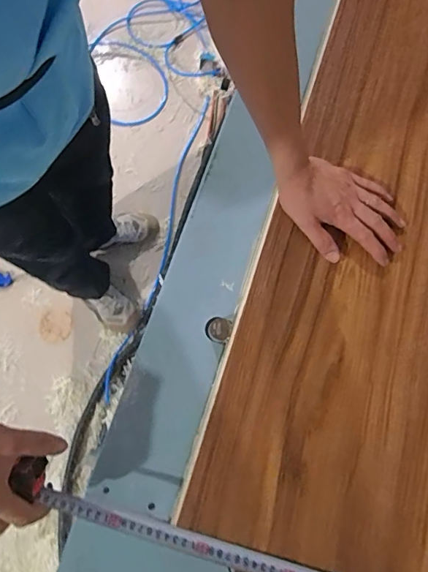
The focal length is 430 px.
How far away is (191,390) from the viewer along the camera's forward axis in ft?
1.933

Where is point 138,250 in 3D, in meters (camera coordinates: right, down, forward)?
(-0.243, -0.117, 1.377)

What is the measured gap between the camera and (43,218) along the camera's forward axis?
2.788ft

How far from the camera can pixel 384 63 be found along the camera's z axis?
64.1 cm

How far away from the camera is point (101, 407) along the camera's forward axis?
123.4 cm

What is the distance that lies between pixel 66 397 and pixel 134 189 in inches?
25.86

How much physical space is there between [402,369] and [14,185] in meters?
0.545

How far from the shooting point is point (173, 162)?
1.424m

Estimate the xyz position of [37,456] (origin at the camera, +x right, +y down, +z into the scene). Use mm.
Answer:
(-185, 175, 469)

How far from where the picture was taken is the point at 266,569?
50.0cm

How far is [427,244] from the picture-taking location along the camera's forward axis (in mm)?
593

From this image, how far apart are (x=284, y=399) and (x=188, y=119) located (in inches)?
46.45

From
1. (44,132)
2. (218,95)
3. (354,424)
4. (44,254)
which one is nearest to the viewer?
(44,132)

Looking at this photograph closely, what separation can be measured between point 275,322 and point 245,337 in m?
0.042

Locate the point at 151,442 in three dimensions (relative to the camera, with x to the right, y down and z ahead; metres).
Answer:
(-0.080, 0.197, 0.575)

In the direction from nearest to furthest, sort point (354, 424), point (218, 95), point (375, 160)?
point (354, 424)
point (375, 160)
point (218, 95)

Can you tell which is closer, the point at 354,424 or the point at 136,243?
the point at 354,424

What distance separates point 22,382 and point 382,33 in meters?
1.228

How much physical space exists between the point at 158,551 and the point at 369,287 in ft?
1.390

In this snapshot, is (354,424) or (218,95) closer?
(354,424)

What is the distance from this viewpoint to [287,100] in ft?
1.515

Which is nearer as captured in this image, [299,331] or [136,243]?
[299,331]

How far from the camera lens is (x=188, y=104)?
1468mm
